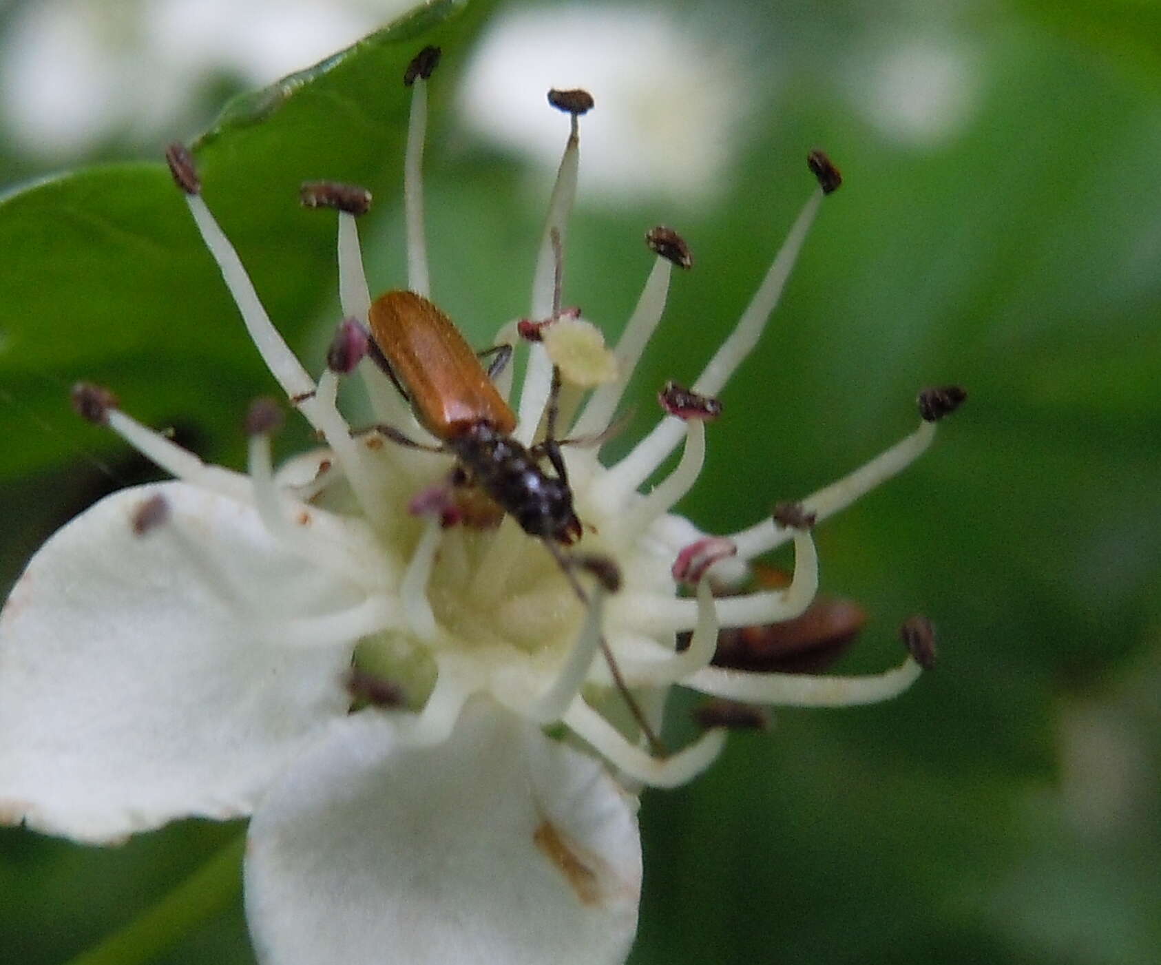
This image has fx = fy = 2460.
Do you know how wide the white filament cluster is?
Approximately 0.5 inches.
